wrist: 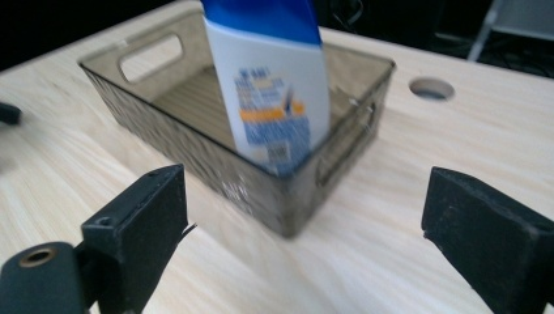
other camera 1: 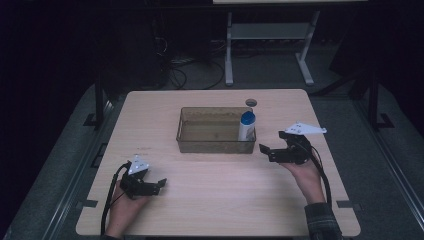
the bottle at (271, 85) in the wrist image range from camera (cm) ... 14.8
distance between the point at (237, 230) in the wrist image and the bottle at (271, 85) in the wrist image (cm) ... 12.6
